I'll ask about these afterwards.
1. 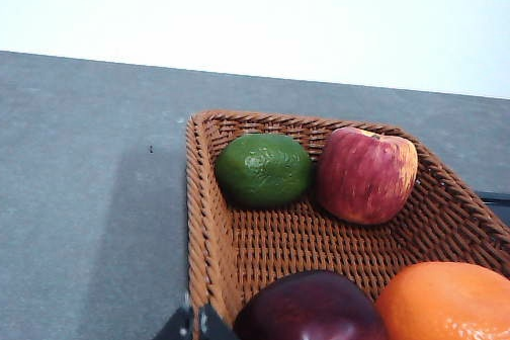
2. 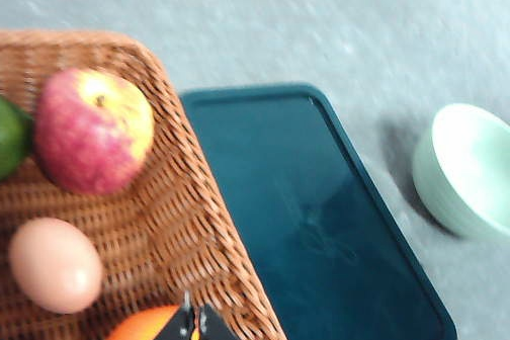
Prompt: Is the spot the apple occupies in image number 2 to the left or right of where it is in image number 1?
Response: left

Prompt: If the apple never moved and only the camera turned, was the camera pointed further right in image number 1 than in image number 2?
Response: no

